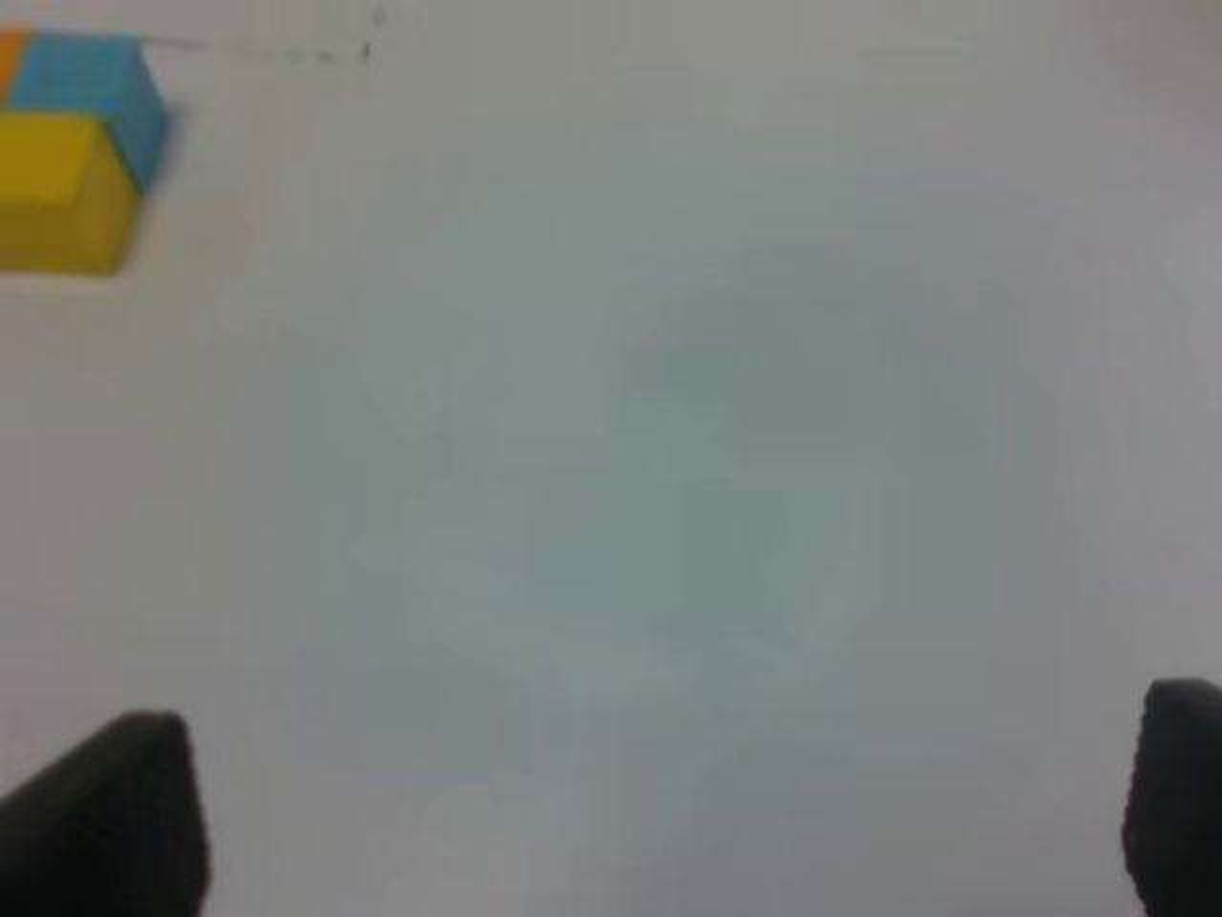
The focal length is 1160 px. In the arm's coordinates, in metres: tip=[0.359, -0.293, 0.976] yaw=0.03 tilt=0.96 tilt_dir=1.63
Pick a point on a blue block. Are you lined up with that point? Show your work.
Blue block: at (86, 79)
Going straight down, the gripper lands: below the picture
Gap right in the picture ≈ -0.191 m
Gap up in the picture ≈ 0.308 m
Picture right, in the arm's axes = (cos(yaw), sin(yaw)) = (cos(0.03), sin(0.03)) = (1.000, 0.030)
Picture up, in the arm's axes = (-sin(yaw), cos(yaw)) = (-0.030, 1.000)
Move = gap right × picture right + gap up × picture up = -0.191 × (1.000, 0.030) + 0.308 × (-0.030, 1.000) = (-0.200, 0.302) m
Target = tip + move = (0.359, -0.293) + (-0.200, 0.302) = (0.159, 0.009) m
Length of the move = √((-0.200)² + 0.302²) = 0.362 m
Lined up (within 0.02 m)? 0.362 ≥ 0.02, so no
